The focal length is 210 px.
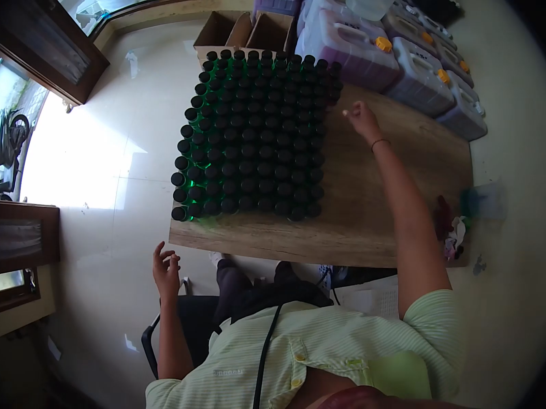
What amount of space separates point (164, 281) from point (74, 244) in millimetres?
1712

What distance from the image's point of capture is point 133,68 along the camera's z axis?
1808 millimetres

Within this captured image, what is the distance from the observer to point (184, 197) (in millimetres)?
472

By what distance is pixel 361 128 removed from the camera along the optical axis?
44.3 cm

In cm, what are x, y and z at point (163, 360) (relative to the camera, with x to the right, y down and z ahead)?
(-21.3, 31.2, 28.9)

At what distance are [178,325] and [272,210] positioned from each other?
0.34 m

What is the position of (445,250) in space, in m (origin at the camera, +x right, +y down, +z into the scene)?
(0.689, 0.174, 0.609)

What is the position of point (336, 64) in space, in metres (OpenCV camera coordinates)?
(0.196, -0.418, 0.511)

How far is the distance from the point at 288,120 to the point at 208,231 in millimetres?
353

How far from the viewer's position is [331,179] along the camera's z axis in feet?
1.91

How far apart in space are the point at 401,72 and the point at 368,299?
1.02m

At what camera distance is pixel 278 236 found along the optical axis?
0.55 meters

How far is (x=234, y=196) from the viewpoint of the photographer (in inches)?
18.35

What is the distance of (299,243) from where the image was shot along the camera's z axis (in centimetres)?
55.6

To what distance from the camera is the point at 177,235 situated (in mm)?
529

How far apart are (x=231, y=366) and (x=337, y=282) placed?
93.7 cm

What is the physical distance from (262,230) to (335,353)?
39.8 centimetres

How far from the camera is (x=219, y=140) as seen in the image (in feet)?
1.55
